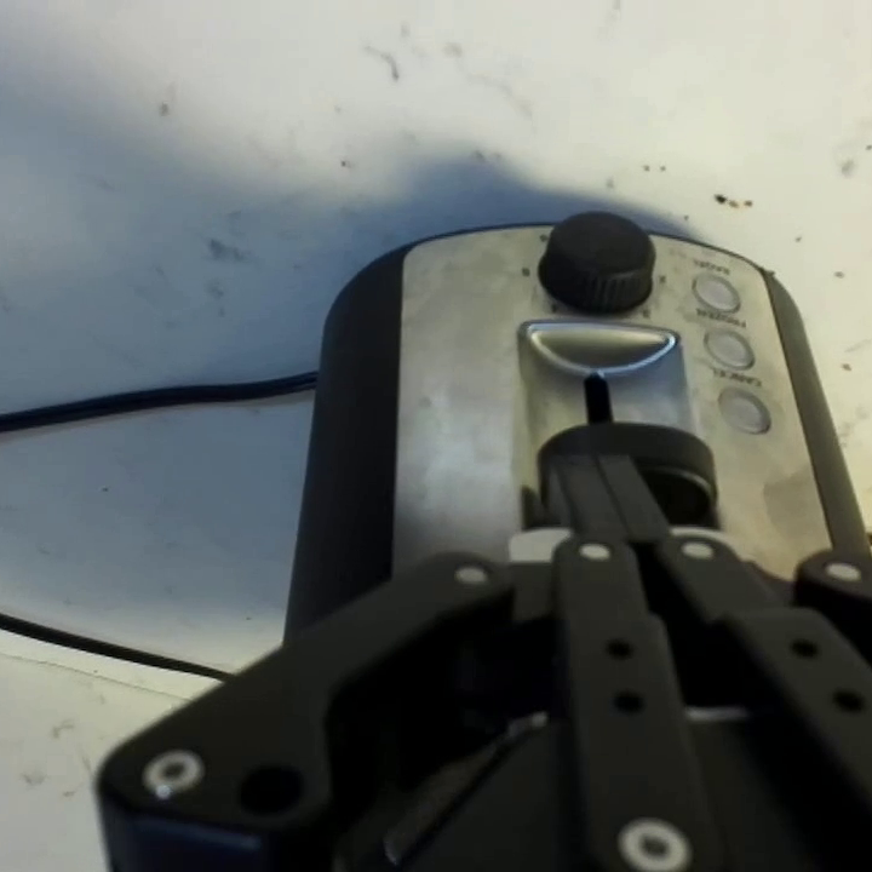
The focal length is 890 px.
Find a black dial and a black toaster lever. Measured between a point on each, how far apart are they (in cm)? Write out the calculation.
Black dial: pixel (598, 259), depth ~ 21.6 cm
Black toaster lever: pixel (687, 457), depth ~ 18.3 cm
Offset in the image plane ~ 4.9 cm
Depth offset = 21.6 - 18.3 = 3.3 cm
Total distance = sqrt(offset in the image plane**2 + depth offset**2) = sqrt(4.9**2 + 3.3**2) = 5.9 cm
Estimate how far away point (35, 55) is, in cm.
23.0
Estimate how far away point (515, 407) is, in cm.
20.4
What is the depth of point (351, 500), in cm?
20.4
